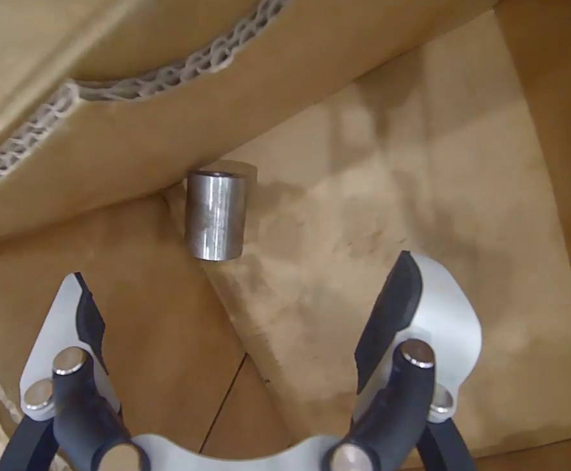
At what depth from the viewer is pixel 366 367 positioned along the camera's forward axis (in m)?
0.094

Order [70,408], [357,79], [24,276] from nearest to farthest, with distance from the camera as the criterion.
1. [70,408]
2. [24,276]
3. [357,79]

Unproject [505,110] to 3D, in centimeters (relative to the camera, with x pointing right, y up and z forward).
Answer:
(12.6, 7.1, 18.6)

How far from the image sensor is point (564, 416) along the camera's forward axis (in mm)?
224

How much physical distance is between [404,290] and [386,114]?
13.9 cm

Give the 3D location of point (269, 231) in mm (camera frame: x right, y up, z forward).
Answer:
(-13, 0, 222)

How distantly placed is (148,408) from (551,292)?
0.252 m

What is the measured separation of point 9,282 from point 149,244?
8.8 centimetres

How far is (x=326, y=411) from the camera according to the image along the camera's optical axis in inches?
9.83

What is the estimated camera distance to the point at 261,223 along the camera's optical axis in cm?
22.1

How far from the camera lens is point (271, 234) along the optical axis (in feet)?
0.729

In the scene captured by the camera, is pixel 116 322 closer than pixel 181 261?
Yes

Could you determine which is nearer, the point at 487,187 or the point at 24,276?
the point at 24,276

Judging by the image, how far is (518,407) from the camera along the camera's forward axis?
22.7 cm

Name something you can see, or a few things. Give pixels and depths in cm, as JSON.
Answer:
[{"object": "small metal cylinder", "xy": [217, 215], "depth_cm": 19.2}]

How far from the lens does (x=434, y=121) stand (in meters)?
0.193

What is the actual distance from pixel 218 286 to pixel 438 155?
0.579 ft

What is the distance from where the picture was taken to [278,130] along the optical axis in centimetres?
20.5
